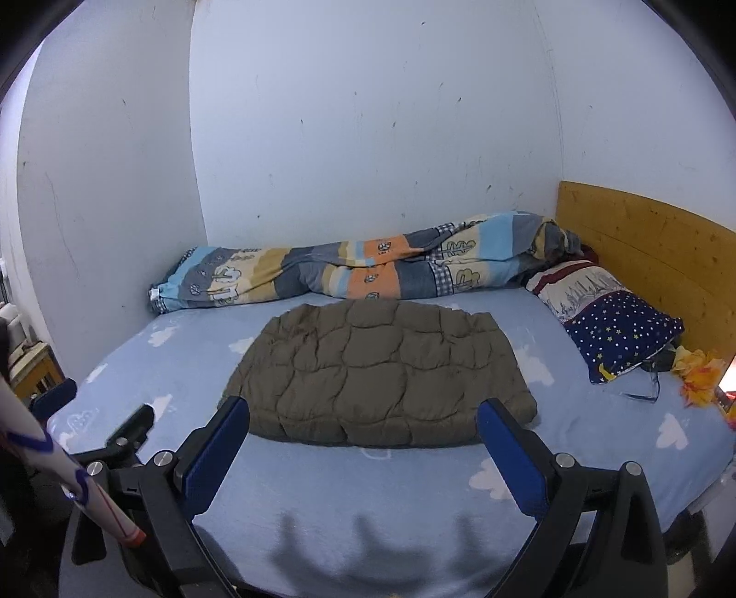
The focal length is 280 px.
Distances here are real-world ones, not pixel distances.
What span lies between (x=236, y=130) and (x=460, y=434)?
1.56m

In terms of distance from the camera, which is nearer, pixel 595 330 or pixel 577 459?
pixel 577 459

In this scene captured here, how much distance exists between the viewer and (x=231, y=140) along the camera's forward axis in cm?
113.7

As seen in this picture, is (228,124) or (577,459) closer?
(577,459)

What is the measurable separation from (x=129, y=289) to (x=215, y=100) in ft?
3.50

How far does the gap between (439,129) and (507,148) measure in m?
0.35

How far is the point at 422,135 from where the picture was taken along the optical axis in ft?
3.58

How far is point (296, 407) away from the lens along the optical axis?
1.345 ft

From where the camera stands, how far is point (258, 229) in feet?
4.48

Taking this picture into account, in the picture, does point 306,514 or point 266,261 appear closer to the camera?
point 306,514

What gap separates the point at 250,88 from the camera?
3.255ft

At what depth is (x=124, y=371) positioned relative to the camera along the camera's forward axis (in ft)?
2.05

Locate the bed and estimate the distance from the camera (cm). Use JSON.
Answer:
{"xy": [322, 497], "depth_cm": 35.2}

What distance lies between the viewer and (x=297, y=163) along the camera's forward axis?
1.20 m

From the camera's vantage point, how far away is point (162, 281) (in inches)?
38.74

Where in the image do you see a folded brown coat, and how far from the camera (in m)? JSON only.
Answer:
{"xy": [377, 382], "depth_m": 0.428}

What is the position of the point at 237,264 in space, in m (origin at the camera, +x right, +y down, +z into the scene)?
(-0.511, -0.217, 1.066)

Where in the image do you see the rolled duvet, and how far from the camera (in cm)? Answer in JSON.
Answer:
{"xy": [368, 271], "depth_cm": 94.8}

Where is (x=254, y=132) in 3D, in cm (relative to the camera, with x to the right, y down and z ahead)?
(-54.3, -92.6, 111.9)

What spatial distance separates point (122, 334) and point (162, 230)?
1.723 feet
